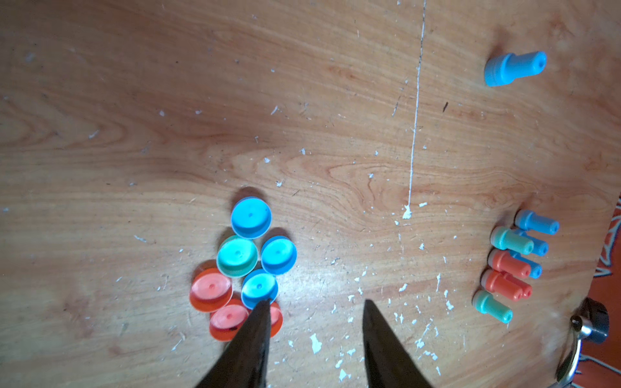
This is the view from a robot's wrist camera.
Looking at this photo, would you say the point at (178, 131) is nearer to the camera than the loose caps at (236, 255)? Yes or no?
yes
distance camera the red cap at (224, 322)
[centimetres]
Roughly 15.7 cm.
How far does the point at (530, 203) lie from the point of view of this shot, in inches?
11.7 in.
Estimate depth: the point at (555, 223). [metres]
Estimated at 0.259 m.
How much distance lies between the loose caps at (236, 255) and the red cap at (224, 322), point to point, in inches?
Around 1.9 in.
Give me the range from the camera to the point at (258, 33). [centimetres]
It's about 13.5 cm away.
